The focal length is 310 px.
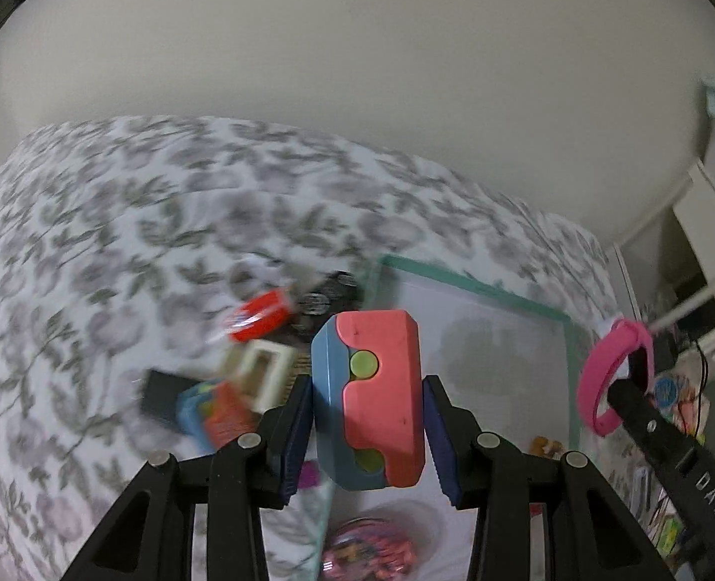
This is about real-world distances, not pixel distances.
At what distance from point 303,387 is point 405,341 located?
4.2 cm

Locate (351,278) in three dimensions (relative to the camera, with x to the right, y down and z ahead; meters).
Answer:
(-0.005, -0.011, 0.271)

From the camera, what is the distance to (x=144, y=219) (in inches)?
10.64

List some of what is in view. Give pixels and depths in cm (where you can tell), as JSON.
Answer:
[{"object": "green-rimmed tray", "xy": [466, 289], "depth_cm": 28.6}, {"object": "flowered bed", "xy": [91, 222]}]

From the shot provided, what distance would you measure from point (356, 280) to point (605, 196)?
474mm

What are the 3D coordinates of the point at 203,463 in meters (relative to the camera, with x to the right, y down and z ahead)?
(-0.045, 0.050, 0.071)

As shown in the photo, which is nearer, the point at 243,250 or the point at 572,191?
the point at 243,250

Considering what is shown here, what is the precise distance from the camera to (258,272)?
25.2 cm

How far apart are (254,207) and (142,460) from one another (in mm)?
261

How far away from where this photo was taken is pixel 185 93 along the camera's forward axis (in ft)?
1.14

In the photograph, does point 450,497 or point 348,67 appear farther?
point 348,67

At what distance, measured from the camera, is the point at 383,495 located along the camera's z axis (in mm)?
195

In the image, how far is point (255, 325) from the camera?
214 millimetres

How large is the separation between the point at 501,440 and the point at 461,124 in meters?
0.41

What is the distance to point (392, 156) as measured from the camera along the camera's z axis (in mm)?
395

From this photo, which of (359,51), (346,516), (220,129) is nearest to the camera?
(346,516)

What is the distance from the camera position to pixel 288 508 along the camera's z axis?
179mm

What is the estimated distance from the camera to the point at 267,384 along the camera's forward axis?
0.20m
